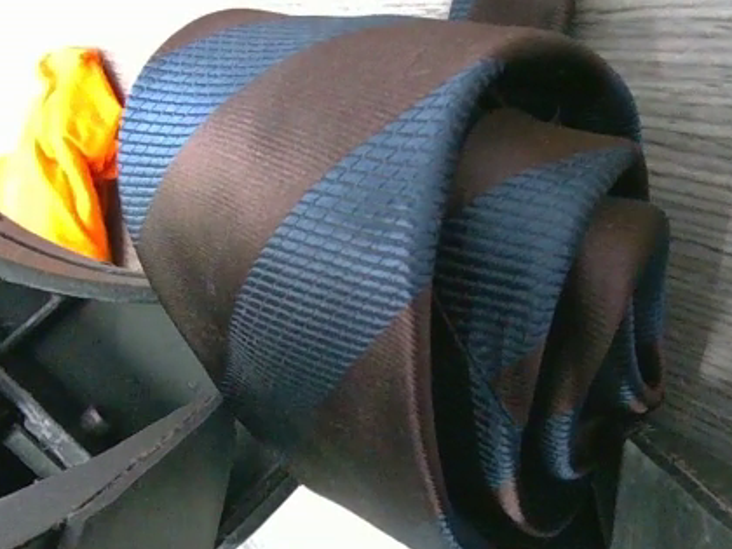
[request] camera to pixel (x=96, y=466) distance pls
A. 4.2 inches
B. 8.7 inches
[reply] A
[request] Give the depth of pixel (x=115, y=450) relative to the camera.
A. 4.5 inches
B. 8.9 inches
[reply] A
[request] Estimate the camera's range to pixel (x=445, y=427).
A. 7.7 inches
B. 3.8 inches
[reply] B
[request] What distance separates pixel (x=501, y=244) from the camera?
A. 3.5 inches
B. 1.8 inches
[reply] A
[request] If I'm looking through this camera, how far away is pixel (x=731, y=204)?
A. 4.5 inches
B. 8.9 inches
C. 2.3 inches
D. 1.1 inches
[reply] A
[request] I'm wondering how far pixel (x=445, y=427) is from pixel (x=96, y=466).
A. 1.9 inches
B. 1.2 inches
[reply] A
